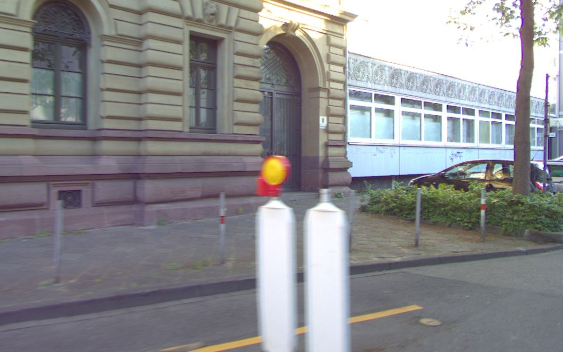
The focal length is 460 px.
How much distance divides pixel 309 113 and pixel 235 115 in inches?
182

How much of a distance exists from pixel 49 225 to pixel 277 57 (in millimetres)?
8692

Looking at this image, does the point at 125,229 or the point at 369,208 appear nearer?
the point at 125,229

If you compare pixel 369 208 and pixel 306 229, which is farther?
pixel 369 208

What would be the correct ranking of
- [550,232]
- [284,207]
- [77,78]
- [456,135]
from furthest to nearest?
1. [456,135]
2. [284,207]
3. [550,232]
4. [77,78]

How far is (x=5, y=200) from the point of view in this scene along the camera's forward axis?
285 inches

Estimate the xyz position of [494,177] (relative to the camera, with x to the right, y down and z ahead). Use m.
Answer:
(5.25, 0.02, 12.57)

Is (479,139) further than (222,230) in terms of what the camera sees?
Yes

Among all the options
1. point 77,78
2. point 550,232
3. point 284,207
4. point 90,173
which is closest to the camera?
point 90,173

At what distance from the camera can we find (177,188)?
948 centimetres

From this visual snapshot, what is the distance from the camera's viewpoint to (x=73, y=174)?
26.7 feet

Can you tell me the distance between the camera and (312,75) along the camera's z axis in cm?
1492

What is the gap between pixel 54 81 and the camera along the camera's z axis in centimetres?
850

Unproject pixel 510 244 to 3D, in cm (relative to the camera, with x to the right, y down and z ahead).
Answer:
(391, 113, 880)

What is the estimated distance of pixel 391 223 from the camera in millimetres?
10399

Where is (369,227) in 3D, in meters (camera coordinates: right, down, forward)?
(1.73, 1.00, 9.78)

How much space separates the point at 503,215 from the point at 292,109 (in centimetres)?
826

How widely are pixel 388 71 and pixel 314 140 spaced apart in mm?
4880

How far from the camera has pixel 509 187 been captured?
34.8 feet

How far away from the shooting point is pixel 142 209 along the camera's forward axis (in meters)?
8.96

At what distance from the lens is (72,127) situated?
872 centimetres

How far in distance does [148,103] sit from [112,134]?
954 millimetres

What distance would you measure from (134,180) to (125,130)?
1001 millimetres
